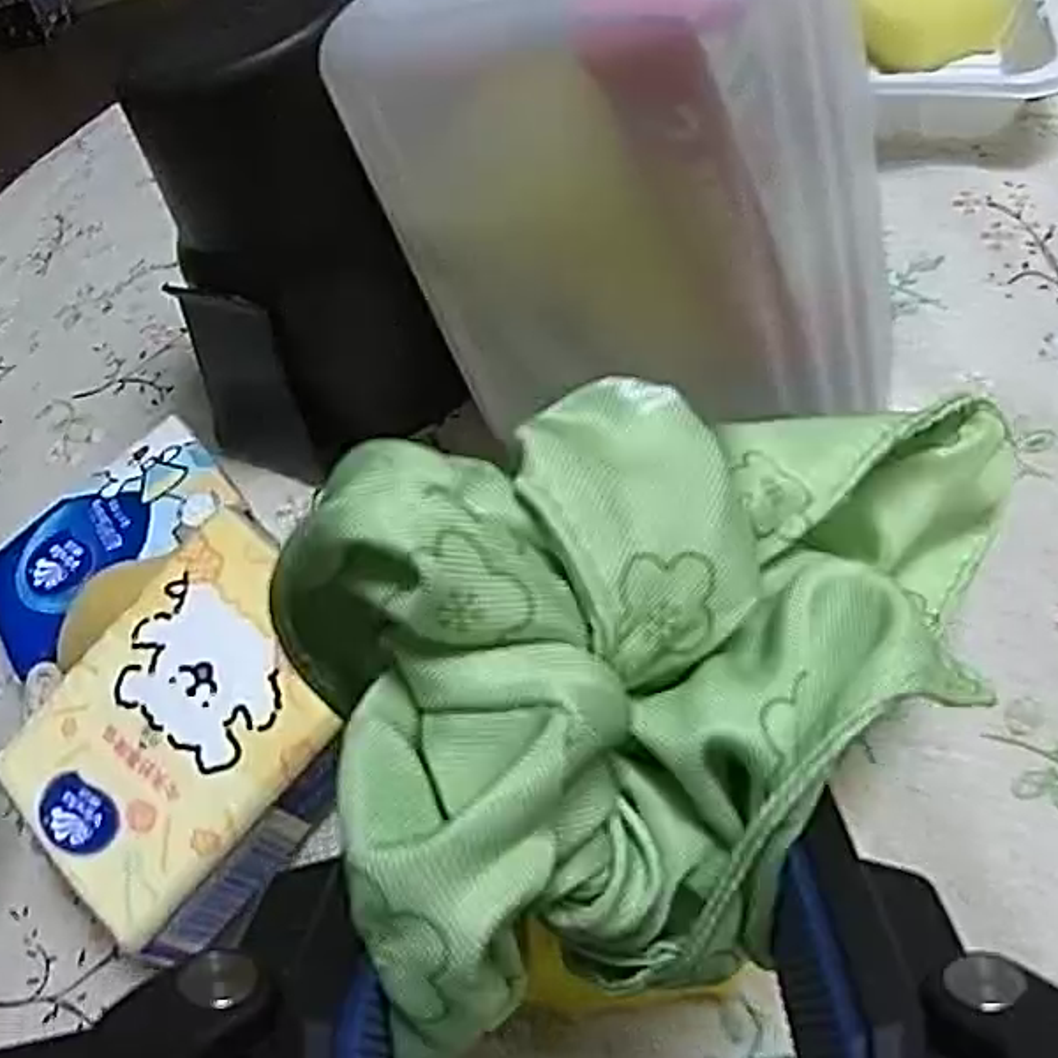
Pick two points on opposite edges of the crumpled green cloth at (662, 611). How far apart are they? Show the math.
Actual span ≈ 6.5 cm
Opposite edges: (610, 377), (742, 969)
Apparent span = √((742 − 610)² + (969 − 377)²) = 607 px
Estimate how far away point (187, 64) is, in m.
0.227
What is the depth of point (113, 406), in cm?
33.5
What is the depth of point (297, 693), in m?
0.183
